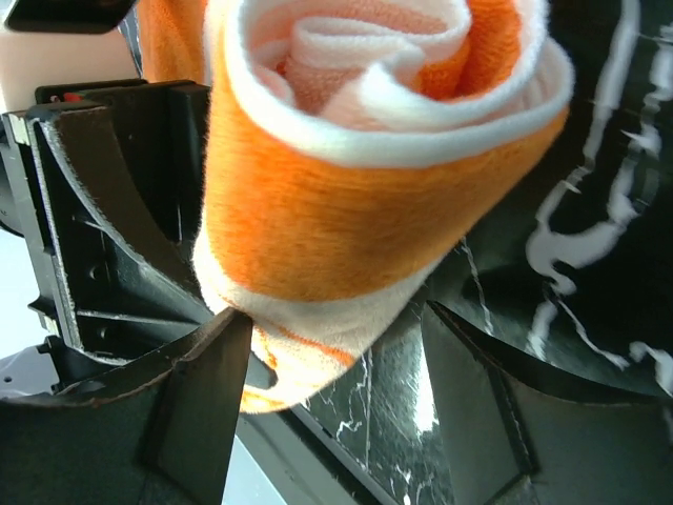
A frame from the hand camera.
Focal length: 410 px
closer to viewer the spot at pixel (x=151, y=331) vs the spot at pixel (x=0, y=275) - The spot at pixel (x=151, y=331).
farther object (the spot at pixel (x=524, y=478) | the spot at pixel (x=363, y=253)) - The spot at pixel (x=363, y=253).
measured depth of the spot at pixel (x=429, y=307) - 0.140 metres.
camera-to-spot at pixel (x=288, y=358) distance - 0.149 metres.
